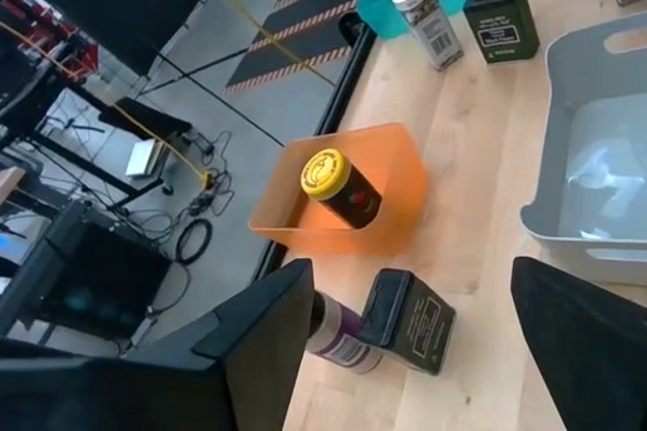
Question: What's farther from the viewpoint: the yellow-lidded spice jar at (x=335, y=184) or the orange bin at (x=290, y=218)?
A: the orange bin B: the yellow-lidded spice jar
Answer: A

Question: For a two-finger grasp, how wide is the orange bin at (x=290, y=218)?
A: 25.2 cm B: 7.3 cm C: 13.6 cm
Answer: C

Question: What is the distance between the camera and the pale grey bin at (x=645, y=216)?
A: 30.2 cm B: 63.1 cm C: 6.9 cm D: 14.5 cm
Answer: A

